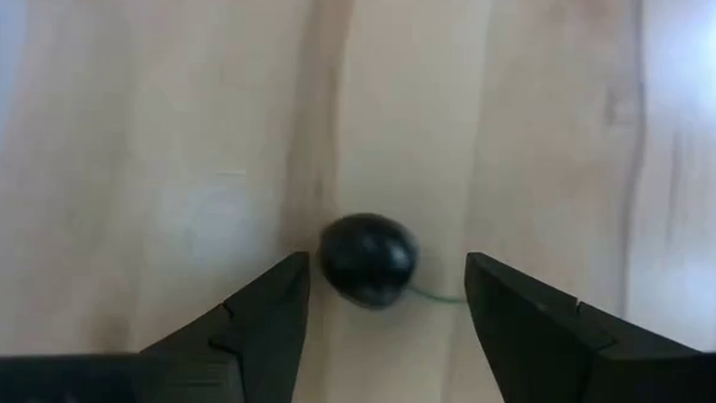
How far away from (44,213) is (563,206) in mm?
155

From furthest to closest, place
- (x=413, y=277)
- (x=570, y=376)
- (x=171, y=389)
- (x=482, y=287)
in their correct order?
(x=413, y=277) → (x=482, y=287) → (x=570, y=376) → (x=171, y=389)

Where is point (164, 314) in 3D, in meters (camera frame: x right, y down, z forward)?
(-0.054, 0.031, 0.108)

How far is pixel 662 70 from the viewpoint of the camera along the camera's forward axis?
0.14 m

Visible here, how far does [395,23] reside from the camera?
0.408 feet

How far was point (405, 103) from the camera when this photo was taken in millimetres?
122

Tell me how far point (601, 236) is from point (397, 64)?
0.288ft

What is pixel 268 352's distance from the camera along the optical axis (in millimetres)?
68

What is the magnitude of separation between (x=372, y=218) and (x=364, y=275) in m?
0.02

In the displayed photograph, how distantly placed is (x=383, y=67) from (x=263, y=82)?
0.04 m

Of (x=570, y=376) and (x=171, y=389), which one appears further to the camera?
(x=570, y=376)

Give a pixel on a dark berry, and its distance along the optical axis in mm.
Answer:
(367, 258), 101 mm

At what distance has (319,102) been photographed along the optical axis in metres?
0.12

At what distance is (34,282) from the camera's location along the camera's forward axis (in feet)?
0.35

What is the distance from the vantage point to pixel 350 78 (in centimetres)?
12.1

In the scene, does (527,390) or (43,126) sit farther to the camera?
(43,126)

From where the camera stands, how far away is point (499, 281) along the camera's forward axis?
0.09 meters

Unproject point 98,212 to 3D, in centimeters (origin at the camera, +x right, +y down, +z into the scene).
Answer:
(-7.2, 0.3, 10.9)
